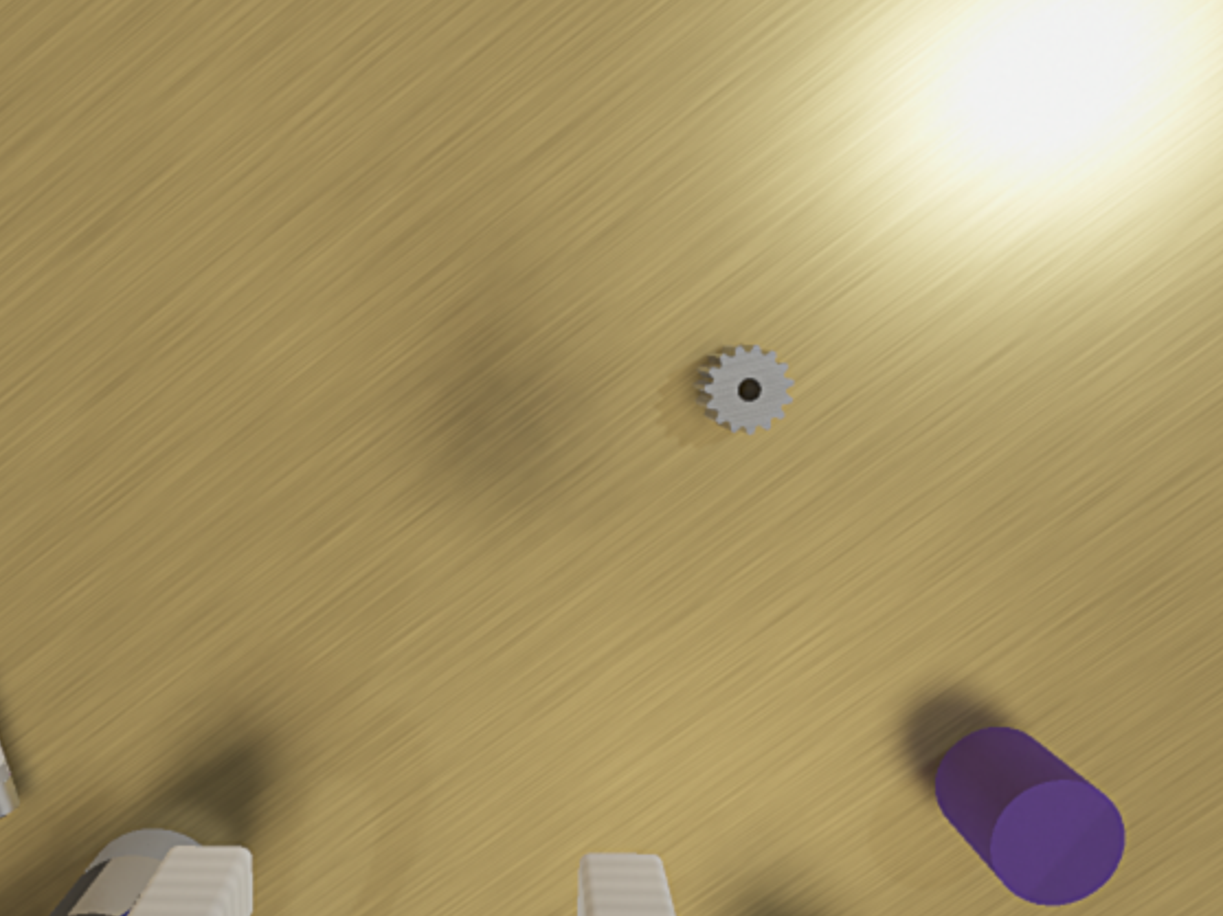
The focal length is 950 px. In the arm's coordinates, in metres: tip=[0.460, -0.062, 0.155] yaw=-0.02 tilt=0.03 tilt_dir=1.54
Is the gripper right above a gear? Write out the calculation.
Gear: at (756, 389)
Going straight down, the gripper lands at: (480, 540)
Gap right in the picture: about 0.074 m
Gap up in the picture: about 0.046 m
Picture right, in the arm's axes = (cos(yaw), sin(yaw)) = (cos(-0.02), sin(-0.02)) = (1.000, -0.020)
Picture up, in the arm's axes = (-sin(yaw), cos(yaw)) = (0.020, 1.000)
Move = gap right * picture right + gap up * picture up = 0.074 * (1.000, -0.020) + 0.046 * (0.020, 1.000) = (0.075, 0.045) m
Target = tip + move = (0.460, -0.062) + (0.075, 0.045) = (0.535, -0.017) m
Length of the move = sqrt(0.075^2 + 0.045^2) = 0.087 m
Lined up (within 0.02 m)? 0.087 >= 0.02, so no
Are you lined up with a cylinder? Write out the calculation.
Cylinder: at (1030, 816)
Going straight down, the gripper lands at: (480, 540)
Gap right in the picture: about 0.149 m
Gap up in the picture: about -0.063 m
Picture right, in the arm's axes = (cos(yaw), sin(yaw)) = (cos(-0.02), sin(-0.02)) = (1.000, -0.020)
Picture up, in the arm's axes = (-sin(yaw), cos(yaw)) = (0.020, 1.000)
Move = gap right * picture right + gap up * picture up = 0.149 * (1.000, -0.020) + (-0.063) * (0.020, 1.000) = (0.148, -0.066) m
Target = tip + move = (0.460, -0.062) + (0.148, -0.066) = (0.608, -0.128) m
Length of the move = sqrt(0.148^2 + (-0.066)^2) = 0.162 m
Lined up (within 0.02 m)? 0.162 >= 0.02, so no
